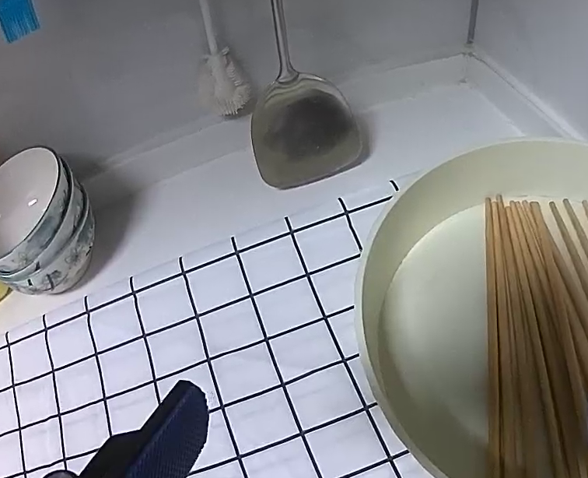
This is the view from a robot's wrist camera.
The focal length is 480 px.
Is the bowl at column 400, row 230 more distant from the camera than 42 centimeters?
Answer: nope
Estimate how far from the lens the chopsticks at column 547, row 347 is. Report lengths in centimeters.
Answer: 27.7
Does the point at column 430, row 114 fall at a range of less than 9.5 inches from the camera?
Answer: nope
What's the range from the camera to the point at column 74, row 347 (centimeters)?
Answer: 36.7
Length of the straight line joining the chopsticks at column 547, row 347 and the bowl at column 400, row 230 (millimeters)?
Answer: 130
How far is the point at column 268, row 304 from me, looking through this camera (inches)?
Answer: 14.4
